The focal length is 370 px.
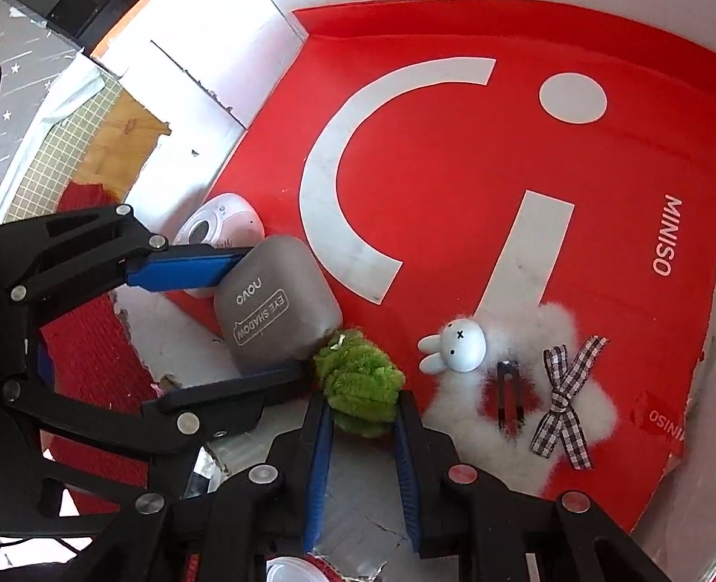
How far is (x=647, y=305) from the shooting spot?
0.327 feet

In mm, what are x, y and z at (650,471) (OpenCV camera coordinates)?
(89, 54, 77)

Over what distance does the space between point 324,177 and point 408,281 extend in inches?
2.82

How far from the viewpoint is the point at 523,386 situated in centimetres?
9.8

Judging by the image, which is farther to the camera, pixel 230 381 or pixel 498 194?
pixel 498 194

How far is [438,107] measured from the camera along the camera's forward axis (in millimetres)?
160

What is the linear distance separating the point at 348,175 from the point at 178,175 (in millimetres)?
107

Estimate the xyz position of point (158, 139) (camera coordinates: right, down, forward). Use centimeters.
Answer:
(-11.3, -8.7, 17.9)

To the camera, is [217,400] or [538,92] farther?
[538,92]

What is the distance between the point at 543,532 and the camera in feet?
0.194

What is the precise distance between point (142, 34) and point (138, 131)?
226 mm

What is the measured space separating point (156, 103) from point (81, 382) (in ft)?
0.742

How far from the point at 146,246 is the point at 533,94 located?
179 millimetres

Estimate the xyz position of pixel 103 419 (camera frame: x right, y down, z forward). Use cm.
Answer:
(-7.4, 3.7, 8.5)

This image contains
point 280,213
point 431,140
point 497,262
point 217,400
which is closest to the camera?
point 217,400

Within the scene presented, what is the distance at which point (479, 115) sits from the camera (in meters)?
0.150

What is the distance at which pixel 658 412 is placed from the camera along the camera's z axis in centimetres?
8.5

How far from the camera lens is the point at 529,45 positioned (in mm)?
143

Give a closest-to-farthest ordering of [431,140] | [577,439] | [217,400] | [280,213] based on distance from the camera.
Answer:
1. [577,439]
2. [217,400]
3. [431,140]
4. [280,213]

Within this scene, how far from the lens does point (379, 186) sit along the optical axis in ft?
0.527

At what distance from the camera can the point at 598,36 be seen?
116 mm

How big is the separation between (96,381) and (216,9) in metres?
0.270

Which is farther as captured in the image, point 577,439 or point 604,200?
point 604,200
